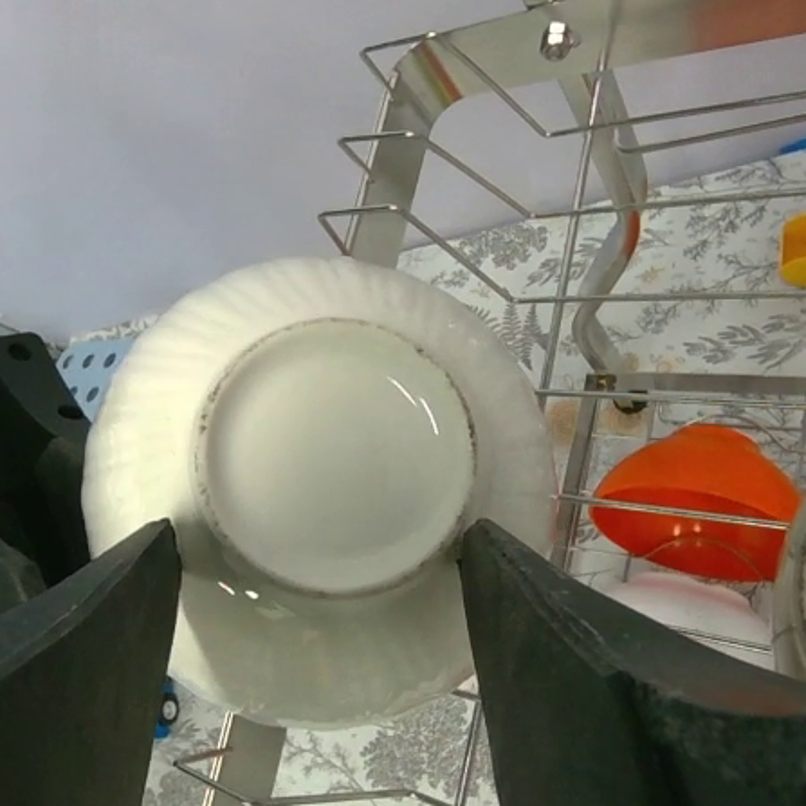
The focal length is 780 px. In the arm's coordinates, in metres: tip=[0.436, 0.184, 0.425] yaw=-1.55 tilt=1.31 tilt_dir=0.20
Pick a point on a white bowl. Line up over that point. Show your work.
White bowl: pixel (318, 428)
Spot straight below the gripper: (318, 533)
Offset right in the image ~ 0.008 m
Offset up in the image ~ 0.016 m
Image right, in the arm's axes = (cos(yaw), sin(yaw)) = (cos(-1.55), sin(-1.55)) = (0.021, -1.000)
Image up, in the arm's axes = (-sin(yaw), cos(yaw)) = (1.000, 0.021)
Move = offset right * image right + offset up * image up = 0.008 * (0.021, -1.000) + 0.016 * (1.000, 0.021) = (0.016, -0.008) m
Target = tip + move = (0.436, 0.184) + (0.016, -0.008) = (0.452, 0.176) m
Length of the move = sqrt(0.016**2 + (-0.008)**2) = 0.018 m
Lined up before the move (within 0.02 m)? 0.018 < 0.02, so yes
